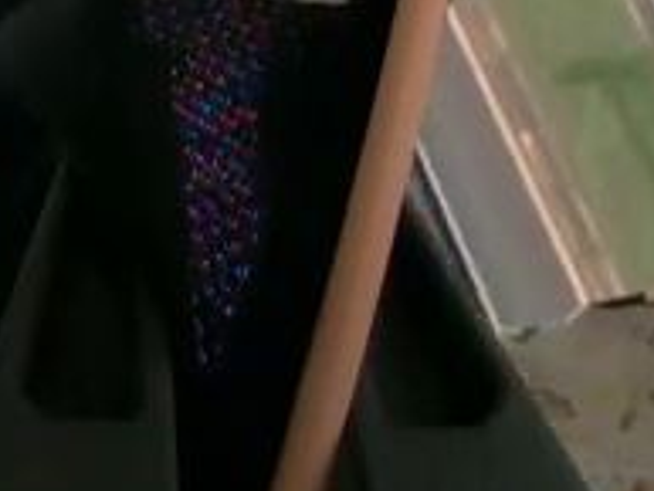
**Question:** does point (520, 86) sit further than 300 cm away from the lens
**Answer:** No.

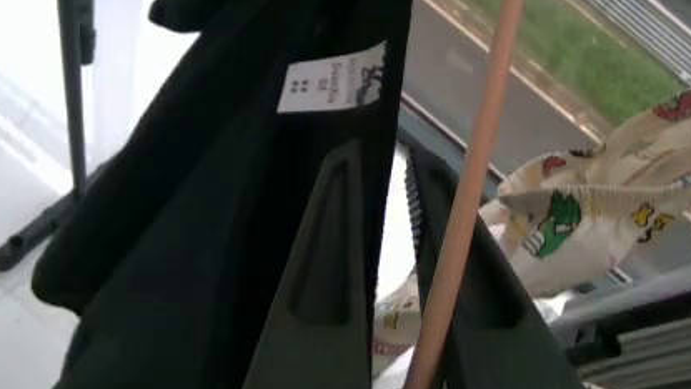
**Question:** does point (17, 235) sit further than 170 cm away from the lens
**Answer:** No.

